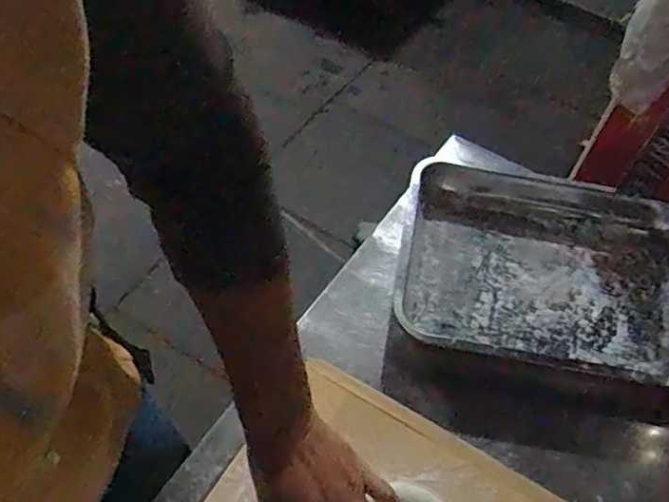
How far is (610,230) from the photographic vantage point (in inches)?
27.98

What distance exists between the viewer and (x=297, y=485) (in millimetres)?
452

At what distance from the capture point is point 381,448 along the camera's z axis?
1.786ft

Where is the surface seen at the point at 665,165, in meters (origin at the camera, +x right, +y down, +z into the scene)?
(0.431, -0.111, 0.761)

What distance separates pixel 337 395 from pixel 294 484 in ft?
0.427

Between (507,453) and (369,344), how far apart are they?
0.173 metres

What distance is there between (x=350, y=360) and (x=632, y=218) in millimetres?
385

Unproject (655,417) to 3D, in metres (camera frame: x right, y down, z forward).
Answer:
(0.318, 0.165, 0.580)

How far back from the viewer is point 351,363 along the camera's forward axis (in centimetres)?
62.1

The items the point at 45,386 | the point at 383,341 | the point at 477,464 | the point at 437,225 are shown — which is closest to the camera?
the point at 45,386

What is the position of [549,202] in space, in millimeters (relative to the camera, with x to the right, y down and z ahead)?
(265, -60, 727)

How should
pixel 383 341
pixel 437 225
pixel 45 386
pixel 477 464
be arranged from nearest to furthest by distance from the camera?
1. pixel 45 386
2. pixel 477 464
3. pixel 383 341
4. pixel 437 225

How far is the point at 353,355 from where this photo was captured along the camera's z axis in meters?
0.625

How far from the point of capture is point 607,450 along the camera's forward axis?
569 millimetres

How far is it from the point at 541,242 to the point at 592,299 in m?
0.090

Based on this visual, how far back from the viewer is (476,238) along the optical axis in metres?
0.708

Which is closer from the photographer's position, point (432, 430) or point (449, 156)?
point (432, 430)

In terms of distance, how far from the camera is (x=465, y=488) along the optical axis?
51.9cm

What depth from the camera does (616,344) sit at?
0.635 m

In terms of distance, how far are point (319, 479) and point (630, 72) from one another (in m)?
0.559

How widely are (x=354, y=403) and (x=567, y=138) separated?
1.673 ft

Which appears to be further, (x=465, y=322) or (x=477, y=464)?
(x=465, y=322)
